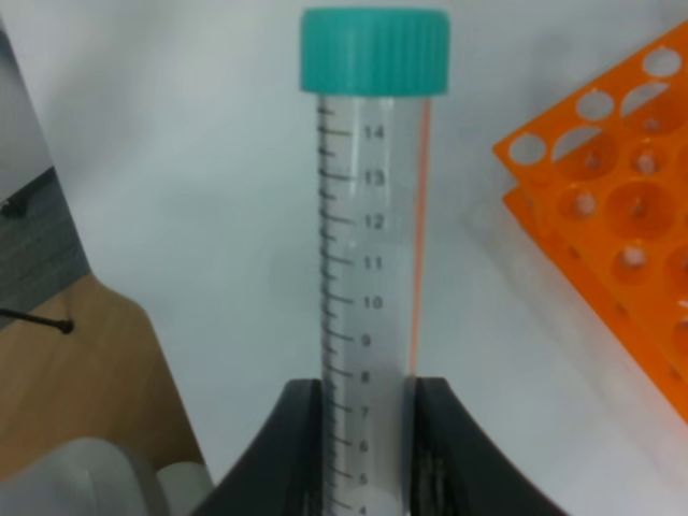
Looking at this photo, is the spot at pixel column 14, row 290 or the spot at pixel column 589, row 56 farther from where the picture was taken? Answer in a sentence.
It would be the spot at pixel column 14, row 290.
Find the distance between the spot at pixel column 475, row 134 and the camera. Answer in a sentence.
It's roughly 14.8 inches from the lens.
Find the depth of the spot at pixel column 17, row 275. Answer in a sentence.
The depth is 59.6 inches.
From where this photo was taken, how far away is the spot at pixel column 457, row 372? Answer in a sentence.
It's 13.0 inches away.
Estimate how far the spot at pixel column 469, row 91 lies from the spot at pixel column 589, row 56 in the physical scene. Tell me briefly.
Approximately 2.7 inches.
